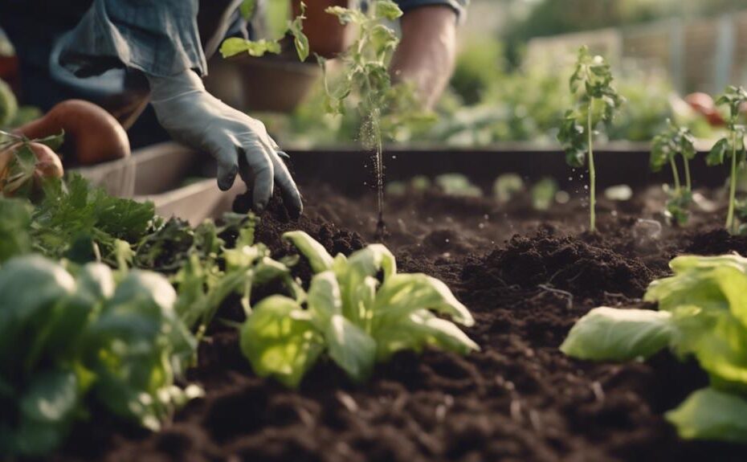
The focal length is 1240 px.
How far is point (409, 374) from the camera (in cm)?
103.3
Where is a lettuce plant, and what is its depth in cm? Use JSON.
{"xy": [352, 316], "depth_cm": 104.8}
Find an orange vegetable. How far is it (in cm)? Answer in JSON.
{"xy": [83, 131], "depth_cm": 159.0}
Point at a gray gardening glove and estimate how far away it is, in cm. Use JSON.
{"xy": [223, 136], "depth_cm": 132.2}
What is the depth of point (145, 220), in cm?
122.3
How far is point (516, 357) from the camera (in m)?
1.06
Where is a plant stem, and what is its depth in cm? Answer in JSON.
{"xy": [591, 172], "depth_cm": 147.8}
